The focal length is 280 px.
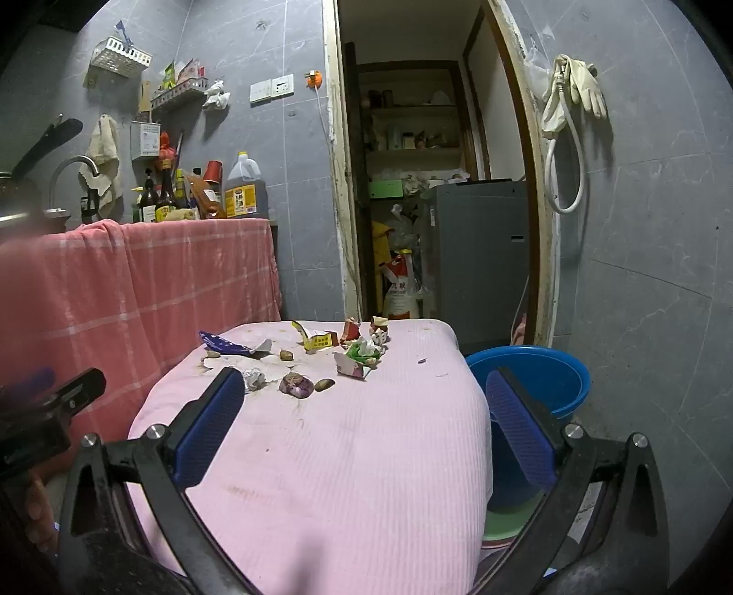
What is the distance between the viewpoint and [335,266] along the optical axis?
2.997 feet

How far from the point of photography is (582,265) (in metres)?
0.759

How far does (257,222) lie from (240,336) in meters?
0.377

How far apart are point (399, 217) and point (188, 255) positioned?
153.4cm

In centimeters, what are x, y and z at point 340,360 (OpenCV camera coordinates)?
(-2.6, 8.6, 33.5)

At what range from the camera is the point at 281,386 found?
306 millimetres

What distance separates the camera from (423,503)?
164 millimetres

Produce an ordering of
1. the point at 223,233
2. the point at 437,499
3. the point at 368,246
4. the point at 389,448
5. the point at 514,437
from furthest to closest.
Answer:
1. the point at 368,246
2. the point at 223,233
3. the point at 389,448
4. the point at 437,499
5. the point at 514,437

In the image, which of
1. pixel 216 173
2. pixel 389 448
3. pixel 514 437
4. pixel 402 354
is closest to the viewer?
pixel 514 437

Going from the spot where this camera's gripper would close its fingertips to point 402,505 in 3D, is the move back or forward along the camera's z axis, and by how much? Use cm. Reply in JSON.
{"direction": "forward", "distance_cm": 3.3}

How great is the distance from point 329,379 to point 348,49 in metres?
2.021

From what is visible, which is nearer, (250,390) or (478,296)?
(250,390)

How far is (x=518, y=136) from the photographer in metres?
1.152

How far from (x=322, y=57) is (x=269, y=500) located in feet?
3.775

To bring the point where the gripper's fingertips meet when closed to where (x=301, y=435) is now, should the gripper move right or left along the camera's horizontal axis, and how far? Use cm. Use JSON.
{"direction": "left", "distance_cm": 5.7}

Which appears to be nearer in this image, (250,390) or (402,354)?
(250,390)

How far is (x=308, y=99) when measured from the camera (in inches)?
30.97

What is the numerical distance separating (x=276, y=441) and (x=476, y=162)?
7.058 feet

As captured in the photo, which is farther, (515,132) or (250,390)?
(515,132)

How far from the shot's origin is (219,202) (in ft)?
2.691

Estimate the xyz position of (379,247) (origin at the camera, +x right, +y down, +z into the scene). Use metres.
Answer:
(0.116, -0.275, 1.806)

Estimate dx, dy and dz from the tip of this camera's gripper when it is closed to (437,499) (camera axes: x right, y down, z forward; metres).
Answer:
(0.058, 0.126, 0.039)

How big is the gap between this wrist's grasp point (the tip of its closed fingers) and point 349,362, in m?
0.206

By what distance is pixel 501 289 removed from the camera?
48.01 inches

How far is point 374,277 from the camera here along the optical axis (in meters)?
1.804

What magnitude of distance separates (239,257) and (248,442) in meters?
0.522

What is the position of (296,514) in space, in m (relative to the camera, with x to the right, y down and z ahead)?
(-0.047, 0.161, 0.150)
